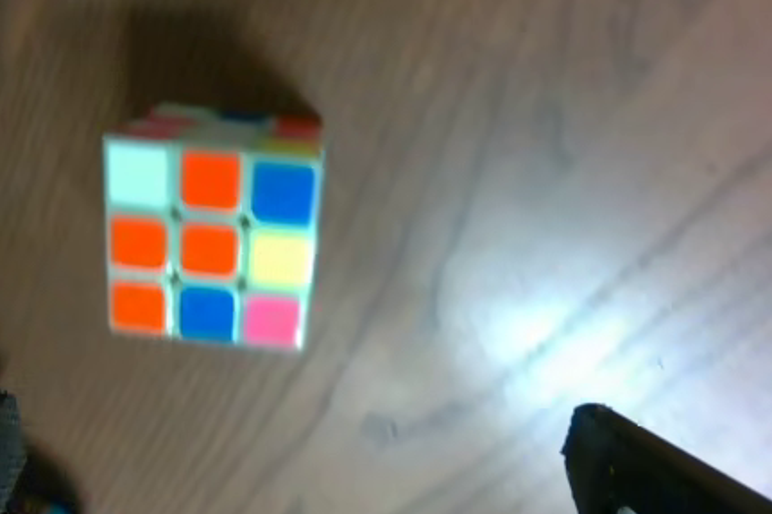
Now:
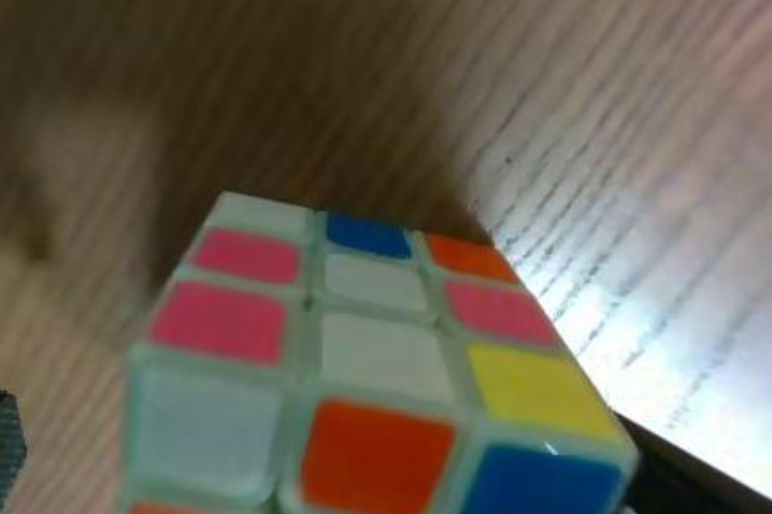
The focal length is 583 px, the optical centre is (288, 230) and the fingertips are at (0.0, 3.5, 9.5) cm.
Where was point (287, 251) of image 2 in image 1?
[190, 123]
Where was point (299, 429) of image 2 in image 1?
[177, 168]
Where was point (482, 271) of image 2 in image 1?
[301, 125]
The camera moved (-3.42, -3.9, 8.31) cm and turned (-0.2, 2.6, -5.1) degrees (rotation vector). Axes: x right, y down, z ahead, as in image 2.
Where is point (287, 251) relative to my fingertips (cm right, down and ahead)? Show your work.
Same point in image 1: (190, 123)
Lens distortion: small
Without the rotation = (190, 123) rotated by (0.2, -2.6, 5.1) degrees = (173, 110)
Disparity in y = 110 - 251 = -141 px
Pixels from centre = 110 - 230 = -120 px
Depth = (focal length * move down - pixels from centre * move ahead) / disparity = (583 * (-3.9) - (-120) * 8.31) / (-141) = (-2273.7 - (-997.2)) / (-141) = -1276.5 / (-141) = 9.1 cm
Right of the camera = (x - centre x) * depth / focal length = (287 - 288) * 9.1 / 583 = 0.0 cm
Down from the camera = (y - centre y) * depth / focal length = (251 - 230) * 9.1 / 583 = 0.3 cm
Offset = (right, down, depth) - fingertips = (0.0, 0.3, 9.1) - (0.0, 3.5, 9.5) = (0.0, -3.2, -0.4) cm
Between the fingers? no
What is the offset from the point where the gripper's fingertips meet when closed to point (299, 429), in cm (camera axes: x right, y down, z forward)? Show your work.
Same point in image 1: (177, 168)
Lens distortion: small
Without the rotation = (177, 168) rotated by (0.2, -2.6, 5.1) degrees = (155, 154)
Disparity in y = 154 - 429 = -275 px
Pixels from centre = 154 - 230 = -76 px
Depth = (focal length * move down - pixels from centre * move ahead) / disparity = (583 * (-3.9) - (-76) * 8.31) / (-275) = (-2273.7 - (-631.56)) / (-275) = -1642.14 / (-275) = 6.0 cm
Right of the camera = (x - centre x) * depth / focal length = (299 - 288) * 6.0 / 583 = 0.1 cm
Down from the camera = (y - centre y) * depth / focal length = (429 - 230) * 6.0 / 583 = 2.0 cm
Offset = (right, down, depth) - fingertips = (0.1, 2.0, 6.0) - (0.0, 3.5, 9.5) = (0.1, -1.5, -3.5) cm
Between the fingers? no
